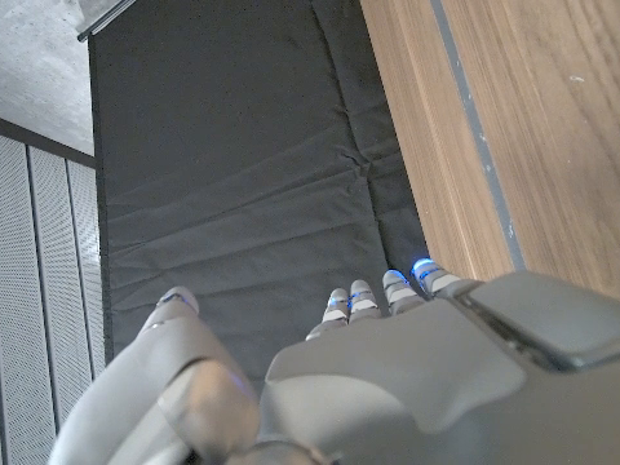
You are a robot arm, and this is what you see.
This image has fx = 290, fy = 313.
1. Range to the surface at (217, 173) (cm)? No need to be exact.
That's 73cm.
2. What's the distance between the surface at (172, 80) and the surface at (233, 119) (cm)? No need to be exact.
~26cm
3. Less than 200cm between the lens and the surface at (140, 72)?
yep
